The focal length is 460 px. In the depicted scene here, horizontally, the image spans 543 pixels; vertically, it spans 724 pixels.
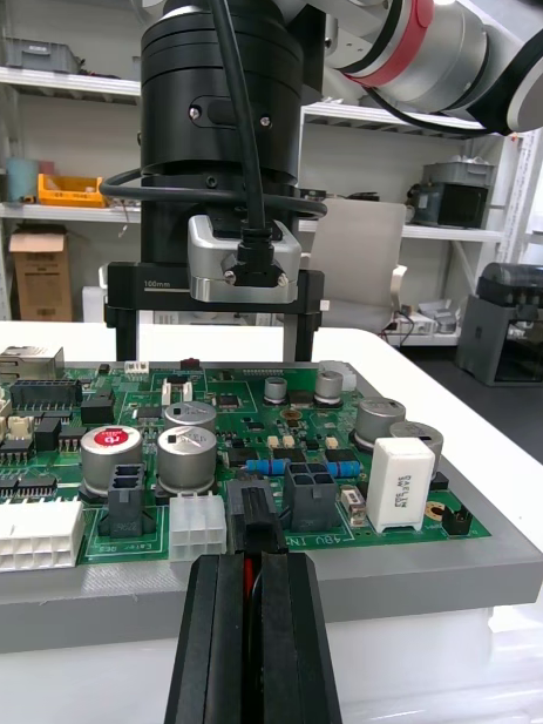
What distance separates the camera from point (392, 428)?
0.167 metres

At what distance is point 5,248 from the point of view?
2.285 meters

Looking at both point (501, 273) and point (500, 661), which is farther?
point (501, 273)

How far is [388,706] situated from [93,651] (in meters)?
0.084

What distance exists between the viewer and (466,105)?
385mm

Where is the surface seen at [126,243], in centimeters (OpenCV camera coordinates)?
(-84.4, -68.9, 264.9)

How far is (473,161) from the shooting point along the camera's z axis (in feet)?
8.609

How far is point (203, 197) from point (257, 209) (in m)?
0.059

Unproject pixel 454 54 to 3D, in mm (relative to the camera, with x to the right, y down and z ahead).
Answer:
(136, -228, 338)

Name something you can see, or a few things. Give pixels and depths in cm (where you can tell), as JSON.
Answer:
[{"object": "small black plug", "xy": [252, 528], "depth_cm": 11.1}, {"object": "wire harness", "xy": [249, 573]}]

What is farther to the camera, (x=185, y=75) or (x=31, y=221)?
(x=31, y=221)

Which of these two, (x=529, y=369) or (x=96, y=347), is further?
(x=529, y=369)

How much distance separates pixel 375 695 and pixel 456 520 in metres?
0.055

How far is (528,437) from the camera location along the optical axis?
2.120m

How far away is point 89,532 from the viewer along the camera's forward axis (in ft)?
0.415

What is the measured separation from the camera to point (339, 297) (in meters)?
2.300

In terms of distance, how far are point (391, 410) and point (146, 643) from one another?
0.113 m

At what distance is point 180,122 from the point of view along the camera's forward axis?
21.7 centimetres
